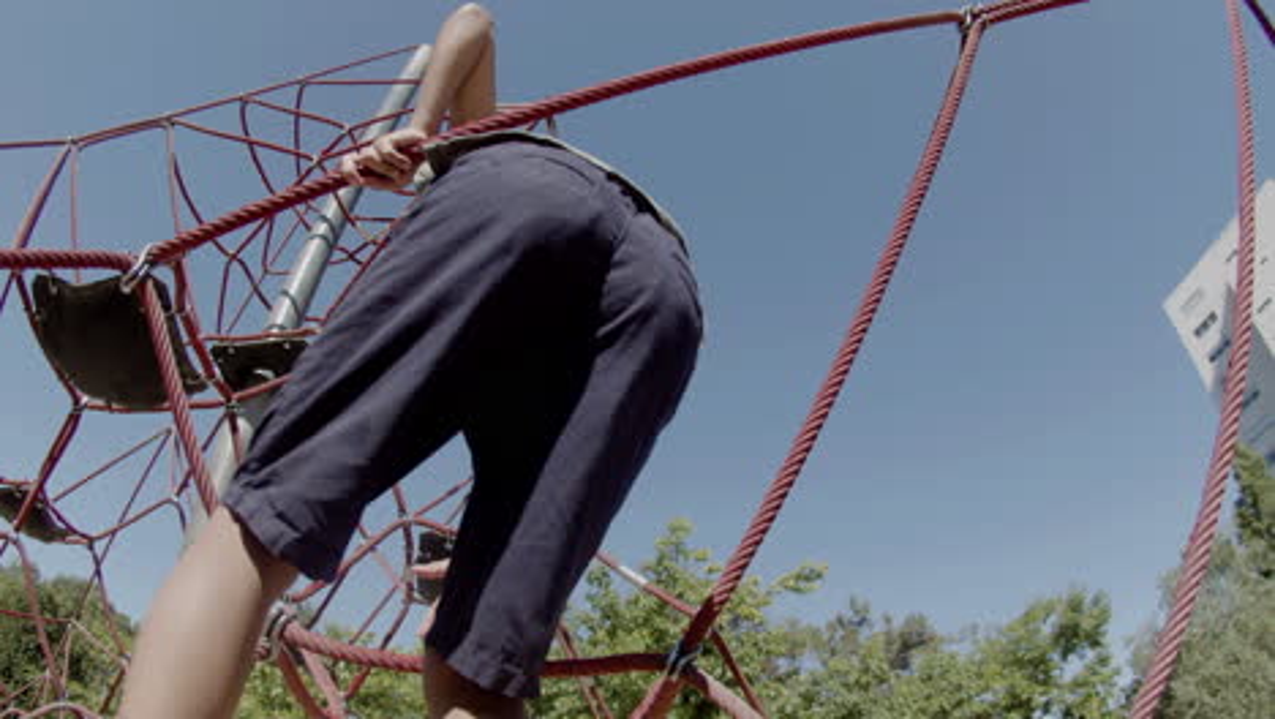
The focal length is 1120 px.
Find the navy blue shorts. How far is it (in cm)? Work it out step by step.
Pixel: (497, 371)
Endpoints: (426, 638), (600, 175)
Span in the image = sqrt((600 - 426)^2 + (638 - 175)^2) = 495 px
True span: about 51.1 cm
Distance = focal length * true span / span in the image = 1120 * 51.1 / 495 = 115.6 cm
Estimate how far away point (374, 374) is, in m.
1.090
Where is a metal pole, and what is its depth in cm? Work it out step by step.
Pixel: (306, 281)
Endpoints: (186, 537), (420, 47)
Span in the image = sqrt((420 - 186)^2 + (537 - 47)^2) = 543 px
True span: about 161.8 cm
Distance = focal length * true span / span in the image = 1120 * 161.8 / 543 = 333.7 cm
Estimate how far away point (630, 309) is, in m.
1.215
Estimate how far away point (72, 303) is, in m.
2.544
